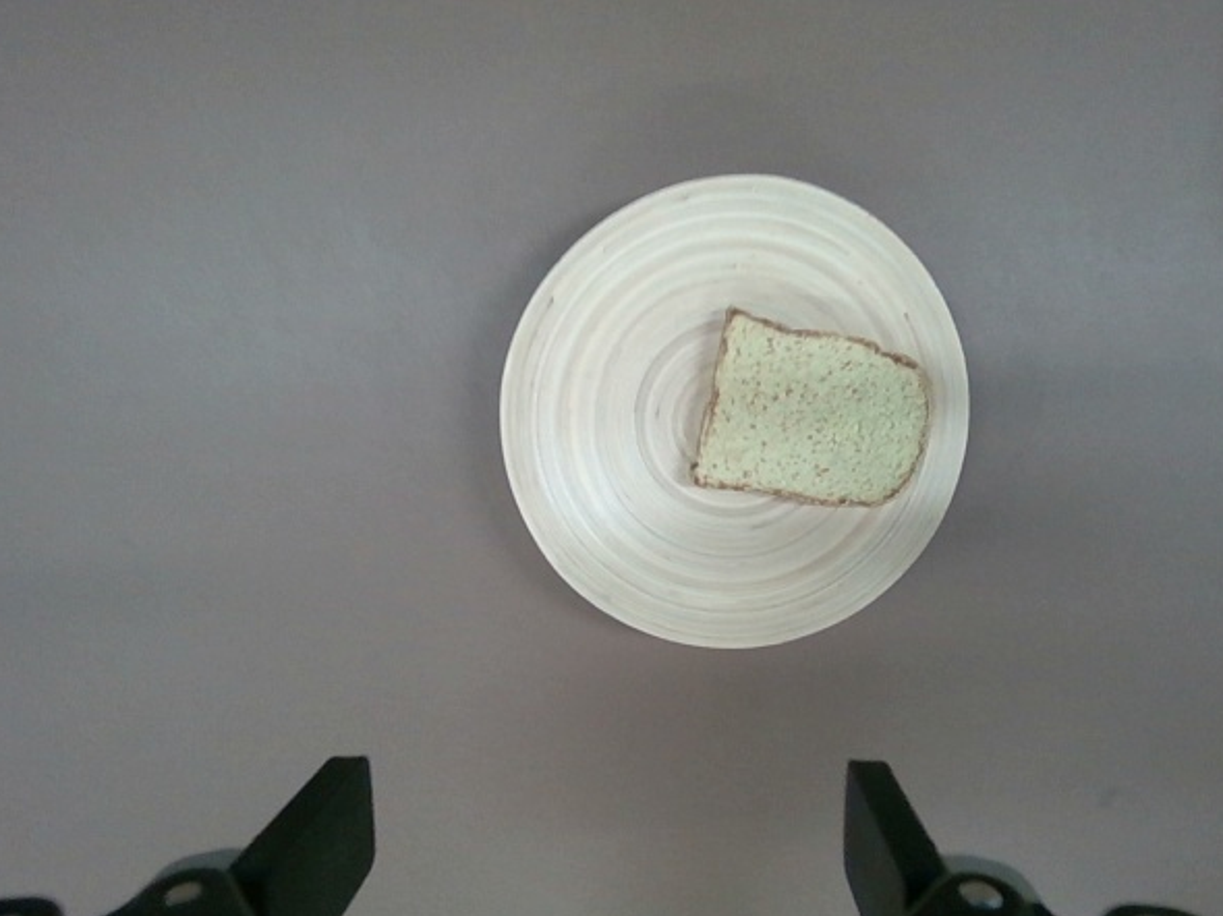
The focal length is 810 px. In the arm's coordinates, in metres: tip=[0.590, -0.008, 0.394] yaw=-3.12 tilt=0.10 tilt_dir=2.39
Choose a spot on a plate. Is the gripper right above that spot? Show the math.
Plate: pixel (614, 349)
Going straight down, the gripper lands at: (604, 509)
Gap right in the image ~ 0.009 m
Gap up in the image ~ 0.106 m
Image right, in the arm's axes = (cos(yaw), sin(yaw)) = (cos(-3.12), sin(-3.12)) = (-1.000, -0.022)
Image up, in the arm's axes = (-sin(yaw), cos(yaw)) = (0.022, -1.000)
Move = gap right * image right + gap up * image up = 0.009 * (-1.000, -0.022) + 0.106 * (0.022, -1.000) = (-0.007, -0.106) m
Target = tip + move = (0.590, -0.008) + (-0.007, -0.106) = (0.583, -0.114) m
Distance to move = sqrt((-0.007)**2 + (-0.106)**2) = 0.106 m
Lined up (within 0.02 m)? 0.106 >= 0.02, so no
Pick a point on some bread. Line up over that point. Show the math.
Bread: pixel (815, 417)
Going straight down, the gripper lands at: (604, 509)
Gap right in the image ~ 0.139 m
Gap up in the image ~ 0.059 m
Image right, in the arm's axes = (cos(yaw), sin(yaw)) = (cos(-3.12), sin(-3.12)) = (-1.000, -0.022)
Image up, in the arm's axes = (-sin(yaw), cos(yaw)) = (0.022, -1.000)
Move = gap right * image right + gap up * image up = 0.139 * (-1.000, -0.022) + 0.059 * (0.022, -1.000) = (-0.138, -0.062) m
Target = tip + move = (0.590, -0.008) + (-0.138, -0.062) = (0.452, -0.070) m
Distance to move = sqrt((-0.138)**2 + (-0.062)**2) = 0.151 m
Lined up before the move (within 0.02 m)? 0.151 >= 0.02, so no
